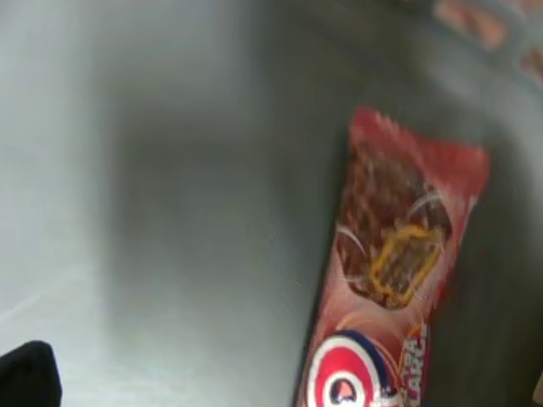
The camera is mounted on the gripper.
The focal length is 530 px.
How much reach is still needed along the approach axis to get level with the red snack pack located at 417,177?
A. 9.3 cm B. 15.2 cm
A. 9.3 cm
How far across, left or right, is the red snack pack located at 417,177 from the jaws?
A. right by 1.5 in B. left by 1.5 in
A. right by 1.5 in
